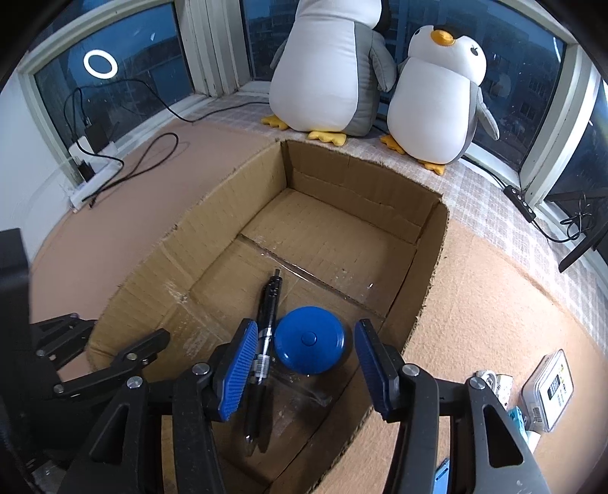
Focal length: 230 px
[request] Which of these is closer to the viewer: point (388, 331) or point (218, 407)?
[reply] I'd say point (218, 407).
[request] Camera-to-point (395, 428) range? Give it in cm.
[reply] It's about 13.3 centimeters away.
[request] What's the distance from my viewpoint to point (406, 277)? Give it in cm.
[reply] That's 18.5 centimeters.
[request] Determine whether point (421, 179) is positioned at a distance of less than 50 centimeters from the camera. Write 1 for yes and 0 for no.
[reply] 1
